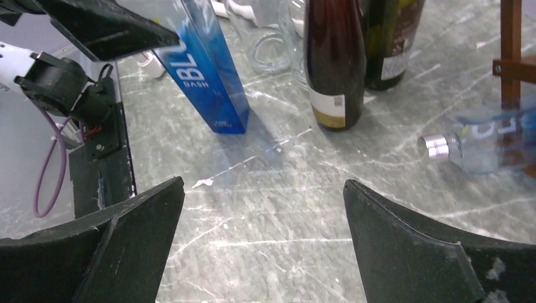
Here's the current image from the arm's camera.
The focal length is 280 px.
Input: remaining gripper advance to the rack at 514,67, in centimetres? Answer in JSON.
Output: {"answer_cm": 17.9}
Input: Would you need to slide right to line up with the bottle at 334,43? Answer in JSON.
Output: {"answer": true}
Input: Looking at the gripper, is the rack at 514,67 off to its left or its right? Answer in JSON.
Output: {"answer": "right"}
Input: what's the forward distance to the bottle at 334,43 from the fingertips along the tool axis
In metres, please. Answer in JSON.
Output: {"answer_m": 0.179}
